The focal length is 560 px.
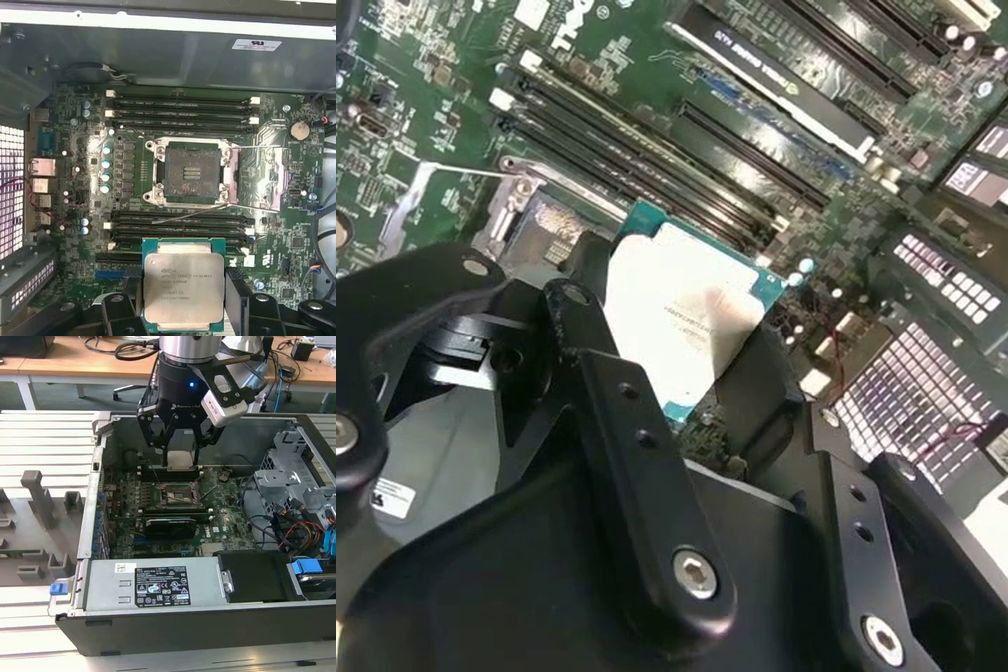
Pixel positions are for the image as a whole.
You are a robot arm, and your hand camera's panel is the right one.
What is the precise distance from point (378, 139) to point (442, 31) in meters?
0.062

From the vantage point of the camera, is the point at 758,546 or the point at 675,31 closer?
the point at 758,546

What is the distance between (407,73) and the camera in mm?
251

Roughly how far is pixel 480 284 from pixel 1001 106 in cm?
28.6

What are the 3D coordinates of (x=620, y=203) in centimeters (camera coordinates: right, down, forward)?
(-2.7, -6.9, 28.8)

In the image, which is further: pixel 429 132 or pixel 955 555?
pixel 429 132

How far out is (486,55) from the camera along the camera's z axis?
9.86 inches

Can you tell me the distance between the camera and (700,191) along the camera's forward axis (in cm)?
28.6

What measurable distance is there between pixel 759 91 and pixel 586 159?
10.4 cm

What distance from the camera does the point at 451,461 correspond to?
0.267 m

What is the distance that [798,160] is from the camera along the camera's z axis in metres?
0.285

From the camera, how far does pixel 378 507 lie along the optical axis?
0.223m

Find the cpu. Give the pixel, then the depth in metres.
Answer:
(680, 315), 0.144 metres

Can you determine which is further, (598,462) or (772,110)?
(772,110)

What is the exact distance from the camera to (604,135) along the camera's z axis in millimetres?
268

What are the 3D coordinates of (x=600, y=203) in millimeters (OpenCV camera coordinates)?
(-38, -69, 286)

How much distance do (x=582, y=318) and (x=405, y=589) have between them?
0.060 metres

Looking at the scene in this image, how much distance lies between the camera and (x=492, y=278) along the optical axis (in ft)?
0.335
